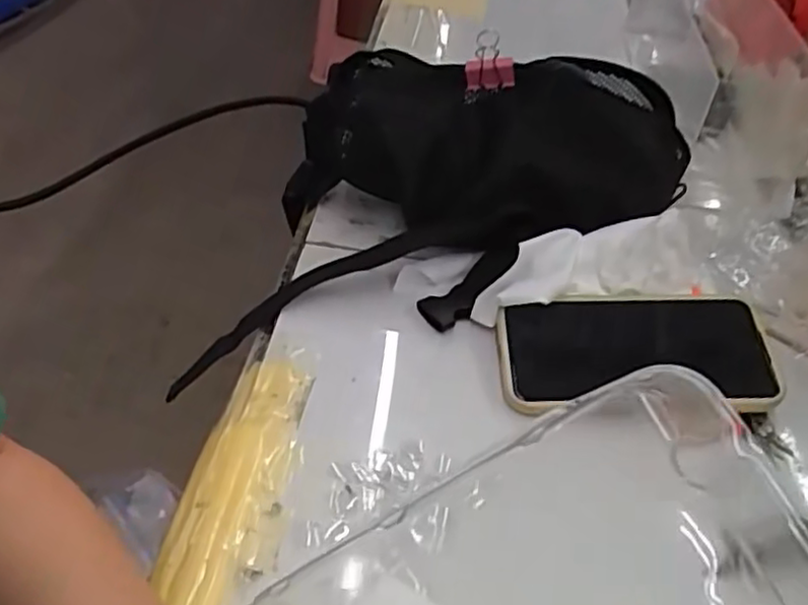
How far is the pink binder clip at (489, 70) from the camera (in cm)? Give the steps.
Endpoints: (484, 29), (484, 94)
Actual span ≈ 4.4 cm
Apparent span = 94 - 29 = 65 px
Focal length ≈ 710 px
Distance from the camera = focal length × actual span / apparent span = 710 × 4.4 / 65 = 48.1 cm
